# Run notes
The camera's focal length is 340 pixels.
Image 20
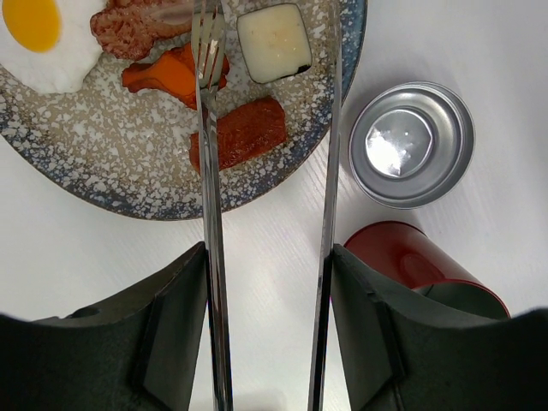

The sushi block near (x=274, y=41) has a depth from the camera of 20.7cm.
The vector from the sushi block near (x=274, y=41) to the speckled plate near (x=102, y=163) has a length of 15.4cm.
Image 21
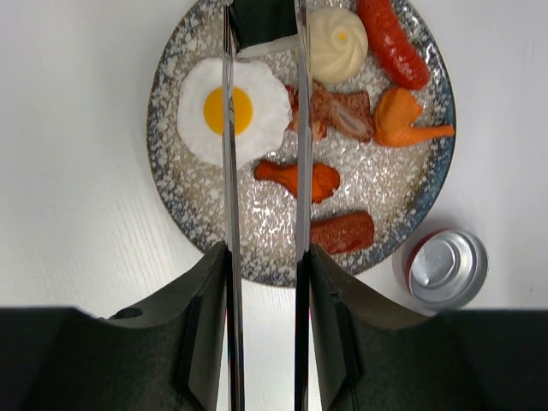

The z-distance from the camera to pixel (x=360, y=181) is 31.4cm.
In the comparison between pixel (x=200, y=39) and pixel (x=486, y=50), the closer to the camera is pixel (x=200, y=39).
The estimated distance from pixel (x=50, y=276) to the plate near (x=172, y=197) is 13.2cm.
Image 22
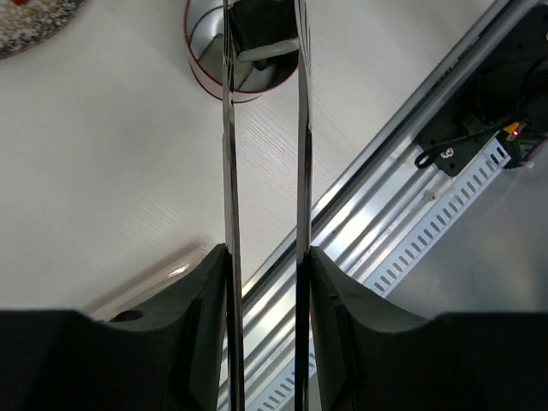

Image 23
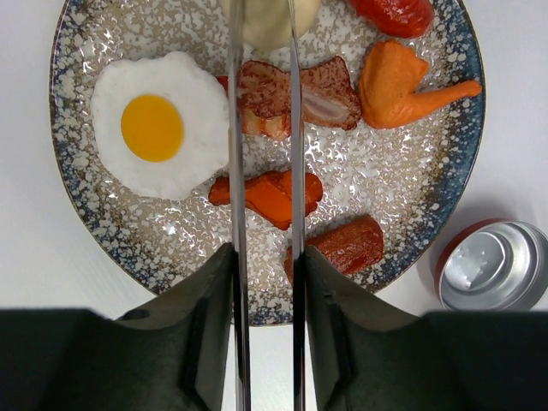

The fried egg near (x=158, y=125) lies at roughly 19.6cm from the camera.
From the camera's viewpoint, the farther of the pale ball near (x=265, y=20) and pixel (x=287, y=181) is pixel (x=287, y=181).
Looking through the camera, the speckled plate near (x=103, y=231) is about 22.3cm away.
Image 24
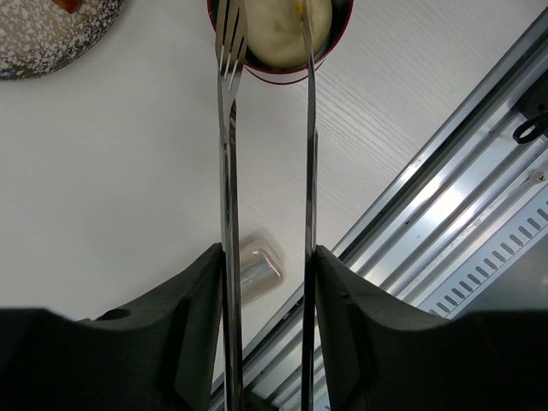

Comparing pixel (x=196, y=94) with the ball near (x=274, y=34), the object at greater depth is pixel (x=196, y=94).
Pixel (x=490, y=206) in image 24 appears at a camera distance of 32.1cm.
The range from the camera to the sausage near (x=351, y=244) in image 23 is 23.0cm.
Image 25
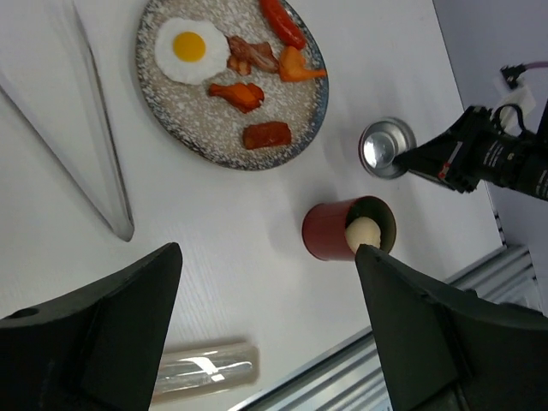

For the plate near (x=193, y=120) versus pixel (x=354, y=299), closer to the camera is the plate near (x=193, y=120).
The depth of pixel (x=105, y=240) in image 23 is 22.4cm.
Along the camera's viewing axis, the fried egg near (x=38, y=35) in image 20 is 20.9cm out.
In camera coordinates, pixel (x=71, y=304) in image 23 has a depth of 25.5cm.
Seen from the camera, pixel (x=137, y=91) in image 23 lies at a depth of 19.3cm.
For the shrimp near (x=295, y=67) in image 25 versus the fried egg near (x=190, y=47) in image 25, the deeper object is the shrimp.
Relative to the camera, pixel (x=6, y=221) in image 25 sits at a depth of 33.7cm.
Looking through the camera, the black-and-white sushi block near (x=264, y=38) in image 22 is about 20.7cm away.
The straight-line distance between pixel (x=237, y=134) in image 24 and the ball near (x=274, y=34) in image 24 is 12.3cm.
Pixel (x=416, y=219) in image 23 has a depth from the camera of 24.1cm.
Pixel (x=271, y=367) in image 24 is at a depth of 39.1cm.
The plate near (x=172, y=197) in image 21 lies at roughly 27.9cm from the camera.
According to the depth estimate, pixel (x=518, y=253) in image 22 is 44.9cm from the camera.
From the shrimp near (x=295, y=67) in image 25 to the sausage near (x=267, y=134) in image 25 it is 11.4cm.
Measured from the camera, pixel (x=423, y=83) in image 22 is 36.4cm away.
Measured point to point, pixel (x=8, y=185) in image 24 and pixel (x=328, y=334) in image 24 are 36.9cm apart.
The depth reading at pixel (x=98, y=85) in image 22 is 29.9cm.
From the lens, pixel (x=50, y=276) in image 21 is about 29.0cm away.
